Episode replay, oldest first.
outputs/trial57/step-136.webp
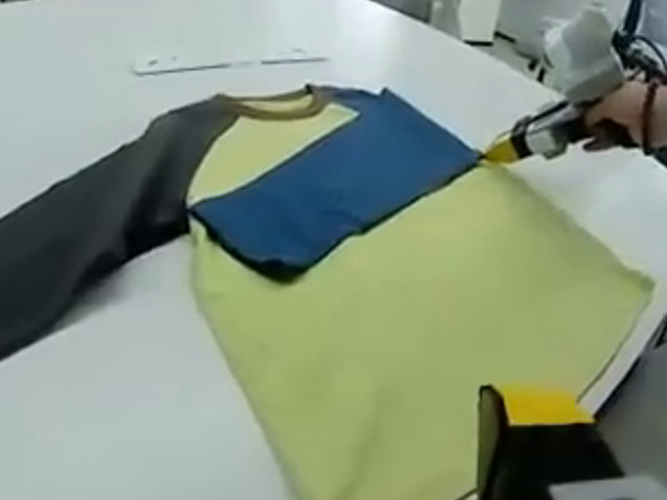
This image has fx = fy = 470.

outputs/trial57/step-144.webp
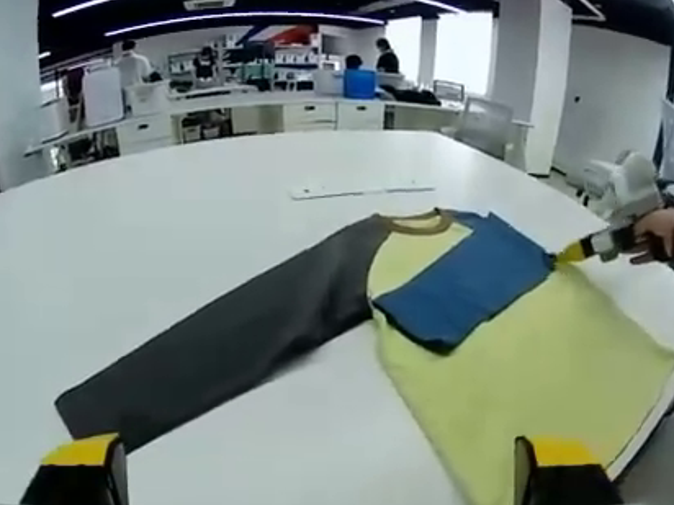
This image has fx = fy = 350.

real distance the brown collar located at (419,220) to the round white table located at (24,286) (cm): 61
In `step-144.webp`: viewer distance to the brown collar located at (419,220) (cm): 53
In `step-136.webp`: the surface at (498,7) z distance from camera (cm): 433
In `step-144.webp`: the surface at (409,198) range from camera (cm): 63
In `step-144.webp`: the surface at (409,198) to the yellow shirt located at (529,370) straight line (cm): 41
